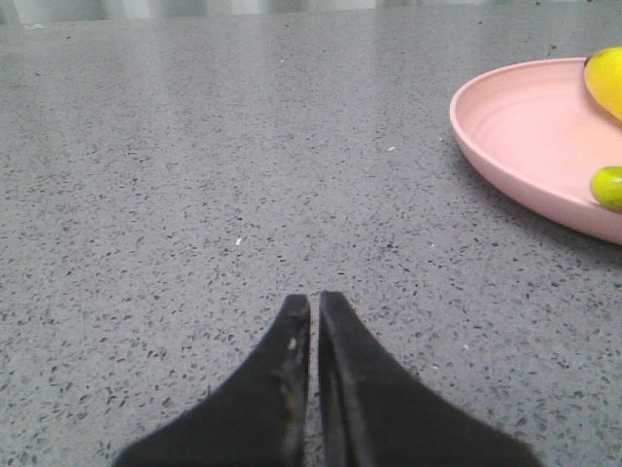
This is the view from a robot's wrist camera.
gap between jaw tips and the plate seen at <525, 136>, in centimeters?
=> 22.8cm away.
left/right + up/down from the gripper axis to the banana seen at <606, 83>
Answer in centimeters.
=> It's 17.9cm to the right and 4.4cm up.
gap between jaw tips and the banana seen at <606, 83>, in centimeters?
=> 27.1cm away.
